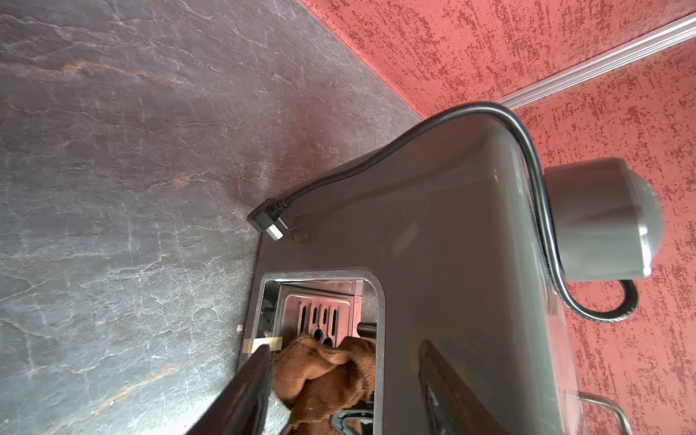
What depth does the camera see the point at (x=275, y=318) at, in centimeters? roughly 27.0 centimeters
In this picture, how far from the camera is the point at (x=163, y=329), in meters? roughly 0.226 meters
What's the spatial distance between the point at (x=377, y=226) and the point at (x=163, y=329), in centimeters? roughly 21.8 centimeters
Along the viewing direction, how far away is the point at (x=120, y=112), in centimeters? roughly 22.7 centimeters
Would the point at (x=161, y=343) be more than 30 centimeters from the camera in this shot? no
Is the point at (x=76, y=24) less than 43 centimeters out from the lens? yes
